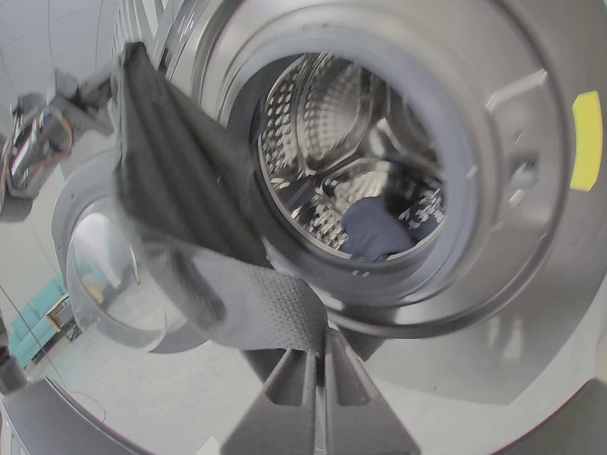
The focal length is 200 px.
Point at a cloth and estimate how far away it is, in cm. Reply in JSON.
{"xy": [377, 237], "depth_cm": 30.2}
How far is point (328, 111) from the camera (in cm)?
45.3
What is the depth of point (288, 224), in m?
0.379
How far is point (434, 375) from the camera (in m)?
0.261
